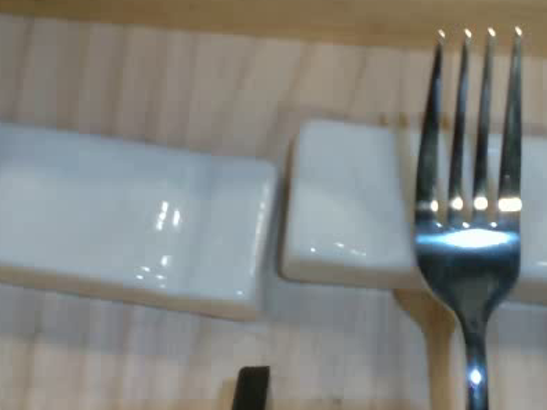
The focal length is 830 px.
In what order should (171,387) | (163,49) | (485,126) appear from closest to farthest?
(485,126) → (171,387) → (163,49)

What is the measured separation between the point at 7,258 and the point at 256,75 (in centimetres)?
8.9

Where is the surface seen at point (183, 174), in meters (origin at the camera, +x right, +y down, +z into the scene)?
(-0.025, -0.008, 0.230)

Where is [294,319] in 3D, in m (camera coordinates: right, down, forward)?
(0.006, 0.032, 0.235)

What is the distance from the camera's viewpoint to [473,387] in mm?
205

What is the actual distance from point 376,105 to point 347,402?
8.7 cm

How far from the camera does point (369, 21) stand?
240mm

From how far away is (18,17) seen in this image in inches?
10.31

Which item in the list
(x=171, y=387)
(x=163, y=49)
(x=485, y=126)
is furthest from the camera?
(x=163, y=49)

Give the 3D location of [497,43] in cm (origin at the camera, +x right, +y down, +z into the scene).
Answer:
(6.5, -4.6, 24.2)

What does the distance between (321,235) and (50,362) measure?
0.085 m

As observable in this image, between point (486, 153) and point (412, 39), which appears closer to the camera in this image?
point (486, 153)

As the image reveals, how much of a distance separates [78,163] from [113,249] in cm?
2.7

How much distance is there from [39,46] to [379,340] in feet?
0.444

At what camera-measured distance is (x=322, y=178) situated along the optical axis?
0.226m

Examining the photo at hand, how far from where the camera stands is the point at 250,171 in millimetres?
230

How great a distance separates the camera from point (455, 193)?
213 mm

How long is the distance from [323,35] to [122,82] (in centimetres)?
6.2

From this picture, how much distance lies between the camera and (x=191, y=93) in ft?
0.832

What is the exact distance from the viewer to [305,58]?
254 millimetres

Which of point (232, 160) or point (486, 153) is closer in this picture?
point (486, 153)

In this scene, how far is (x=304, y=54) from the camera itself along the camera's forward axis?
25.4 centimetres

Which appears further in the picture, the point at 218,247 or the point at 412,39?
the point at 412,39
